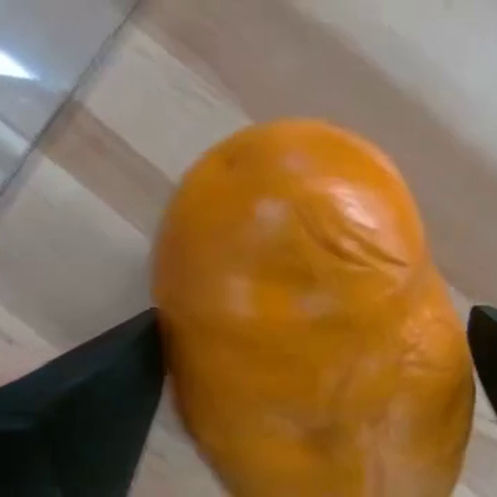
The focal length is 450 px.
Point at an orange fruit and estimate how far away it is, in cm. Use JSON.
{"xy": [319, 358], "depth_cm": 8.1}
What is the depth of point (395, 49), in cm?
12.4
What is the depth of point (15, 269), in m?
0.13
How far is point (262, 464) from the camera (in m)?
0.09
